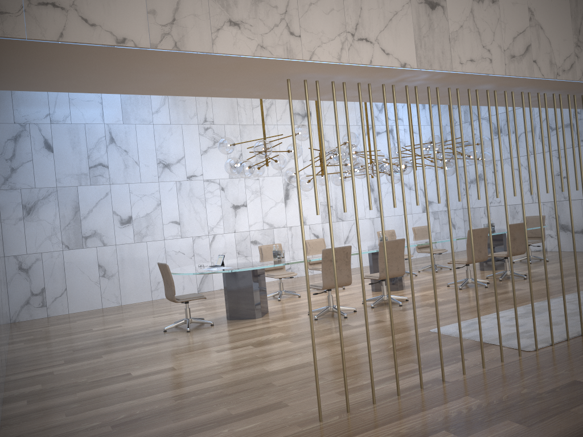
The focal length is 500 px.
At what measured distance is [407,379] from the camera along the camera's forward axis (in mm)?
4304

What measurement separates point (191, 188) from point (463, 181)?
27.3ft

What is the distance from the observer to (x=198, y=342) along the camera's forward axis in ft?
21.1

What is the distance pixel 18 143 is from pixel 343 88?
8.05 meters

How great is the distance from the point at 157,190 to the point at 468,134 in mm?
9114

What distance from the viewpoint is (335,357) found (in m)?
5.16

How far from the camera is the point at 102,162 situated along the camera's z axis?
10.3 metres

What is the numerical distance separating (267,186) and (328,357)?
727 centimetres

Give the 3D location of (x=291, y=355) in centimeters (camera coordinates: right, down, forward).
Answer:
(0, 146, 538)

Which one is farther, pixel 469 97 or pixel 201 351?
pixel 201 351

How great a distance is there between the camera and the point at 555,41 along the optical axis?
464cm

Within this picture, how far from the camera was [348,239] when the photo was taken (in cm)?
1312

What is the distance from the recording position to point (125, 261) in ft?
34.3

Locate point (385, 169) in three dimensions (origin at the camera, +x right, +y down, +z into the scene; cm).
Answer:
(158, -82, 850)

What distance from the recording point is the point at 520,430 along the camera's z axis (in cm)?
317

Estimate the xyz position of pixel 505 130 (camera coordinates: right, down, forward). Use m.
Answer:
(5.77, -2.39, 13.62)

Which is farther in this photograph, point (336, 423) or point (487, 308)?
point (487, 308)

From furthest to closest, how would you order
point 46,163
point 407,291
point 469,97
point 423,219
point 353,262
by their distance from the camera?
1. point 423,219
2. point 353,262
3. point 46,163
4. point 407,291
5. point 469,97

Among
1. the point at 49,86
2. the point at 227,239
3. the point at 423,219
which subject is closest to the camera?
the point at 49,86

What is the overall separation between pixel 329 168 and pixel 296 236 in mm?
2010

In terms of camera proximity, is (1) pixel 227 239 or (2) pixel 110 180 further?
(1) pixel 227 239

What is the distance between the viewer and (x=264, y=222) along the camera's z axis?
11998 mm

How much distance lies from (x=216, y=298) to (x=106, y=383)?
16.7ft
